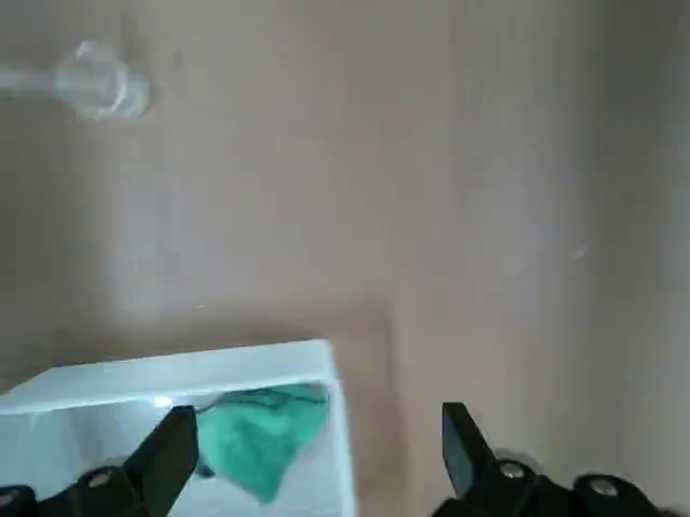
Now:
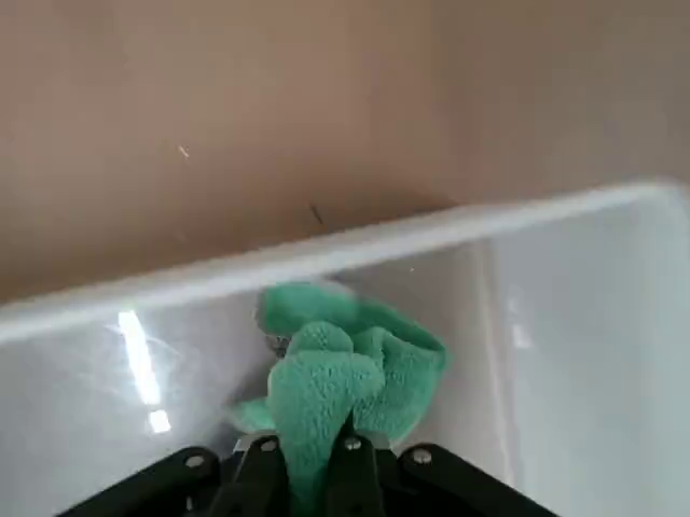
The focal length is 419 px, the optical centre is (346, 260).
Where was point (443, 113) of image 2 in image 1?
[316, 295]
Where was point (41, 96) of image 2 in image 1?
[145, 276]
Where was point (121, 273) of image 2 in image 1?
[169, 348]
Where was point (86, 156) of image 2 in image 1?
[160, 300]
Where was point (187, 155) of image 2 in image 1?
[202, 303]
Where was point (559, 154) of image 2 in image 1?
[372, 315]
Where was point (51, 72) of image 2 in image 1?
[150, 268]
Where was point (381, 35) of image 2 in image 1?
[289, 262]
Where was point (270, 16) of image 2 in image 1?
[242, 252]
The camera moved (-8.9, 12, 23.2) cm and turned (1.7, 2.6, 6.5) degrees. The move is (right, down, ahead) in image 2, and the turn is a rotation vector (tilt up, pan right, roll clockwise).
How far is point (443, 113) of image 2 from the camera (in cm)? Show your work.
Same point in image 1: (316, 295)
Lens distortion: small
Without the rotation = (316, 295) rotated by (-1.7, -2.6, -6.5) degrees = (302, 312)
Disparity in y = 312 - 113 = 199 px
Pixels from centre = 312 - 260 = 52 px
Depth = (focal length × move down - pixels from centre × move ahead) / disparity = (419 × 12 - 52 × 23.2) / 199 = (5028 - 1206.4) / 199 = 3821.6 / 199 = 19.2 cm
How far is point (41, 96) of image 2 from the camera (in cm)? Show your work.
Same point in image 1: (145, 276)
Lens distortion: small
Without the rotation = (145, 276) rotated by (-1.7, -2.6, -6.5) degrees = (125, 313)
Disparity in y = 313 - 96 = 217 px
Pixels from centre = 313 - 260 = 53 px
Depth = (focal length × move down - pixels from centre × move ahead) / disparity = (419 × 12 - 53 × 23.2) / 217 = (5028 - 1229.6) / 217 = 3798.4 / 217 = 17.5 cm
